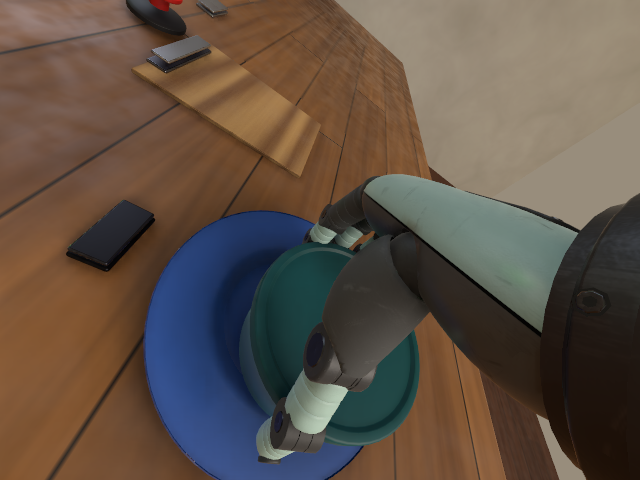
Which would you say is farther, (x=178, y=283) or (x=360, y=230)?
(x=360, y=230)

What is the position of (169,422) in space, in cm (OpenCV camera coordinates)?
(-7.3, 8.9, 12.5)

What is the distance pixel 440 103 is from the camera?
8.525ft

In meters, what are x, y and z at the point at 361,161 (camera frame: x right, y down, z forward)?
(0.072, -0.137, 0.446)

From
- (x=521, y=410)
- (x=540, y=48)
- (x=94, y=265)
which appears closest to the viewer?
(x=94, y=265)

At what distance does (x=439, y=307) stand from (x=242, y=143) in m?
0.293

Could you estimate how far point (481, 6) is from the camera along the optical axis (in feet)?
6.775

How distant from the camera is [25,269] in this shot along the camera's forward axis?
0.458ft

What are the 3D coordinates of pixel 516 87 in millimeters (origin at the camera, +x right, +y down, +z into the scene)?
(1847, -1433, 2403)

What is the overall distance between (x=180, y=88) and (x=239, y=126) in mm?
69

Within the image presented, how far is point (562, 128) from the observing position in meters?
2.578

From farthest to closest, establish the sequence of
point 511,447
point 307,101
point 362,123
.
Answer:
1. point 511,447
2. point 362,123
3. point 307,101

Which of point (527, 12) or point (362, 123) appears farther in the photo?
point (527, 12)

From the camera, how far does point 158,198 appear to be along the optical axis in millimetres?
204

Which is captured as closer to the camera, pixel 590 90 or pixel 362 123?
pixel 362 123

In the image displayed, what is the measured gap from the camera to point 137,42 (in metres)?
0.291

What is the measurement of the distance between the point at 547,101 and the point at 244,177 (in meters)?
3.370

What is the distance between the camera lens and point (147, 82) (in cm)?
26.5

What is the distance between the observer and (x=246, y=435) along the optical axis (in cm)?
14.1

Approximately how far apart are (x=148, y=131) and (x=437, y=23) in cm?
286.0

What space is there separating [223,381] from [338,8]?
5.215 ft

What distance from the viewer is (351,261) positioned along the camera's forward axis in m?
0.086

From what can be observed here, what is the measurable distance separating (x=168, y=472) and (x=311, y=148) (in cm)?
34.9
